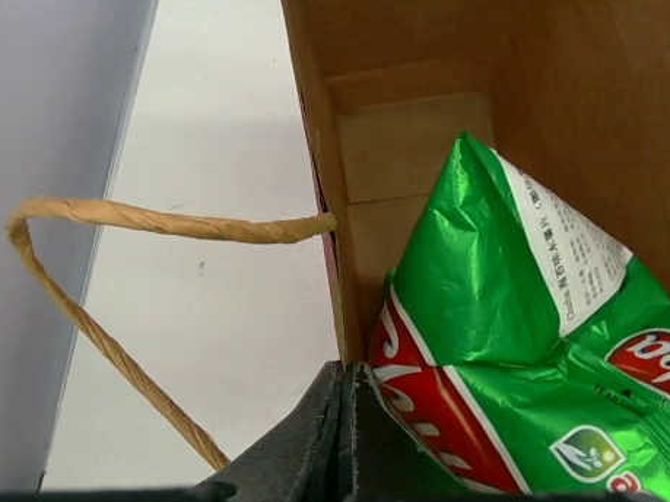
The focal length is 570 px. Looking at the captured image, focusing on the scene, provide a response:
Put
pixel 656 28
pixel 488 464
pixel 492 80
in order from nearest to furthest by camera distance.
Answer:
1. pixel 488 464
2. pixel 656 28
3. pixel 492 80

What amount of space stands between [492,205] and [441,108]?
227 mm

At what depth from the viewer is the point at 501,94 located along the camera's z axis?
1.138 ft

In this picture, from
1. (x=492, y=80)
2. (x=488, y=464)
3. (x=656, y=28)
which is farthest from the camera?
(x=492, y=80)

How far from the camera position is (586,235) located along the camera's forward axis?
6.83 inches

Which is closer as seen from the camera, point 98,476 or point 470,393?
point 470,393

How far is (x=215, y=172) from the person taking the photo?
16.77 inches

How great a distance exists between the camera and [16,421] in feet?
1.402

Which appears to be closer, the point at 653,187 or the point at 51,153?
the point at 653,187

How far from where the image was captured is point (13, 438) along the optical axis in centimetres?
42.7

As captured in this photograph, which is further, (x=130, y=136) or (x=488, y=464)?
(x=130, y=136)

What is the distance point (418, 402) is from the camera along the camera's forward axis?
0.164 meters

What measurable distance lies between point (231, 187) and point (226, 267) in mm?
59

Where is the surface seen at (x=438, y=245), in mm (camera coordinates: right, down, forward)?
(30, -1, 162)

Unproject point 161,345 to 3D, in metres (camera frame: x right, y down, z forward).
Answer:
(-0.124, 0.068, 0.416)

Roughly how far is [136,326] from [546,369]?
333mm

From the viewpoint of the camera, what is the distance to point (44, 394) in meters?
0.431

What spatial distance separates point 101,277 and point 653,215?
1.202ft

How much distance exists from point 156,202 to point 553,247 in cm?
33.0

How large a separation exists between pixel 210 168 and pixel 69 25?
0.142 meters

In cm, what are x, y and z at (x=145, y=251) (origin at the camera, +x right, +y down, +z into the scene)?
(-13.8, 0.1, 42.7)

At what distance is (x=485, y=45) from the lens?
1.036 feet

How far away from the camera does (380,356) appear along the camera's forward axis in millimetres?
176
